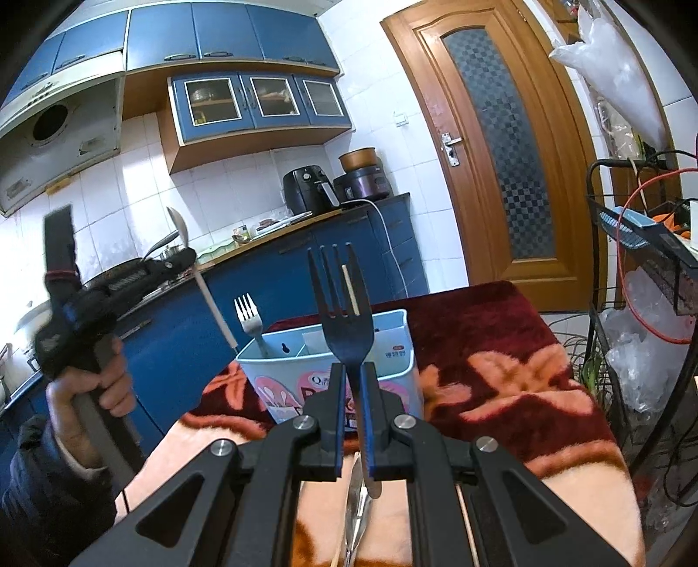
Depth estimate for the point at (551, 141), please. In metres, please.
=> About 0.810 metres
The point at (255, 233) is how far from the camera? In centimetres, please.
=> About 125.2 centimetres
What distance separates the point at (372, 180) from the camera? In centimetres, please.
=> About 139.3 centimetres
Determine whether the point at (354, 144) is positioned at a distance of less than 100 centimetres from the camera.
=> No
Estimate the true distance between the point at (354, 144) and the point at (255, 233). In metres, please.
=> About 0.912 metres
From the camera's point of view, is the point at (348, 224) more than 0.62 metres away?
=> Yes
